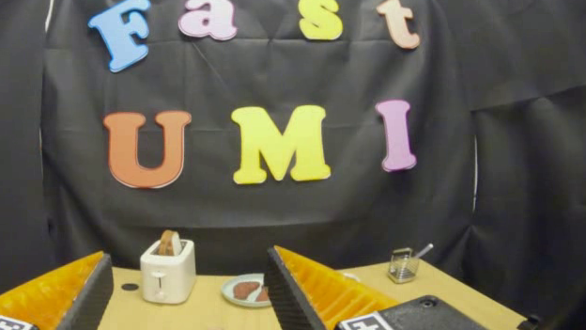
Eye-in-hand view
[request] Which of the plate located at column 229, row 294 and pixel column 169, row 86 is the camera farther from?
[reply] Pixel column 169, row 86 lies farther out.
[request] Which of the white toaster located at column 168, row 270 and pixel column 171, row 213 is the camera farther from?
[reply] Pixel column 171, row 213 lies farther out.
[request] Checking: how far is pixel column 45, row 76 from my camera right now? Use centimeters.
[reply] I'd say 84.8 cm.
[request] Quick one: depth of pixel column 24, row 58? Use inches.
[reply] I'd estimate 29.5 in.
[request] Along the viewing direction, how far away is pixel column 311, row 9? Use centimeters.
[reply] 112.5 cm.
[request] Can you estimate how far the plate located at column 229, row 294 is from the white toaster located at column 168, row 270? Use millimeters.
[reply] About 199 mm apart.
